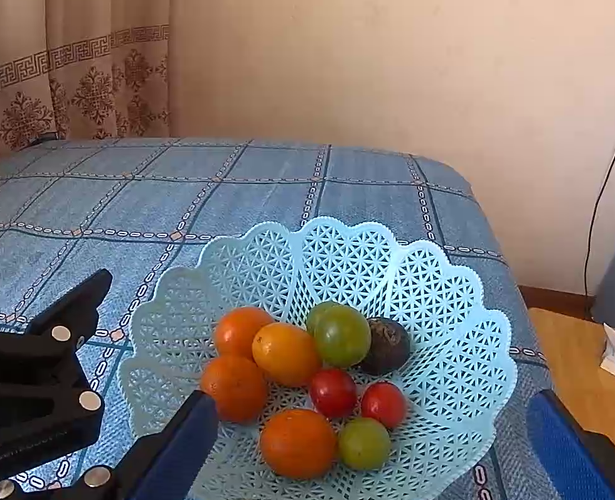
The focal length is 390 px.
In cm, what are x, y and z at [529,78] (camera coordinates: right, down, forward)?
(64.3, -54.5, 94.9)

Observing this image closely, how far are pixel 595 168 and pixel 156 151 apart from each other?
4.273 feet

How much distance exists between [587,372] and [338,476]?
2.969 feet

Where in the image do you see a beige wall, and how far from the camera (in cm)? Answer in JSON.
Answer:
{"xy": [436, 32], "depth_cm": 94.8}

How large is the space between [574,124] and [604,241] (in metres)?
0.51

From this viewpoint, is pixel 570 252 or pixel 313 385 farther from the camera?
pixel 570 252

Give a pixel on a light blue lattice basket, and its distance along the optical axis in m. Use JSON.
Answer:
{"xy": [436, 277], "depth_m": 0.251}

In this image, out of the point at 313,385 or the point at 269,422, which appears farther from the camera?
the point at 313,385

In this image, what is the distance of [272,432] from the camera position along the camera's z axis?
0.566ft

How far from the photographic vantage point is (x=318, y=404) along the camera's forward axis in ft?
0.65

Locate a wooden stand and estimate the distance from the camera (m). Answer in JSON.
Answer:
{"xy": [599, 377], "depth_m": 0.722}

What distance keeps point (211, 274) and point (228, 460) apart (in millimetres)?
130

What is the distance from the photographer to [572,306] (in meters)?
1.32

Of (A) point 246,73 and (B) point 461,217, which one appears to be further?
(A) point 246,73

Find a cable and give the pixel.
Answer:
[592, 225]

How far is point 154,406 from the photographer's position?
18.1cm

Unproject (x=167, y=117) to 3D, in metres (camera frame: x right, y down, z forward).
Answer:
(-0.482, -0.448, 1.198)

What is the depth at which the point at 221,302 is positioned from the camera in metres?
0.27

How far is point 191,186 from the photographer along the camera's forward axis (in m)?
0.46

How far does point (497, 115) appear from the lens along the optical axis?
1.04 metres

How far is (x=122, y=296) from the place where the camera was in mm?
302
